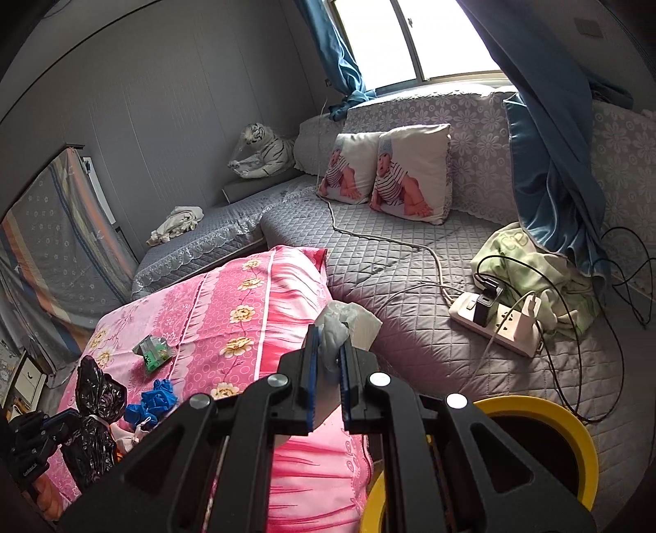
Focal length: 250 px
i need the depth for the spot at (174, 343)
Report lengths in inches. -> Along the camera's viewing axis, the spot at (174, 343) is 16.4 inches out.
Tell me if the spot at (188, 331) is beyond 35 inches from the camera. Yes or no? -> No.
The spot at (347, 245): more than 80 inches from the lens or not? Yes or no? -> No.
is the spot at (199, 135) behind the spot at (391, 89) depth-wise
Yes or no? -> Yes.
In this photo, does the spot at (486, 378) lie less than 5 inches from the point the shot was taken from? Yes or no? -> No.
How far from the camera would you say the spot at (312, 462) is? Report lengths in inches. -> Measured from the camera, the spot at (312, 462) is 8.8 inches away.
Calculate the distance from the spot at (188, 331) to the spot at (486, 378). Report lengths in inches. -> The Euclidean distance from the spot at (188, 331) to the spot at (486, 378) measures 21.6 inches.
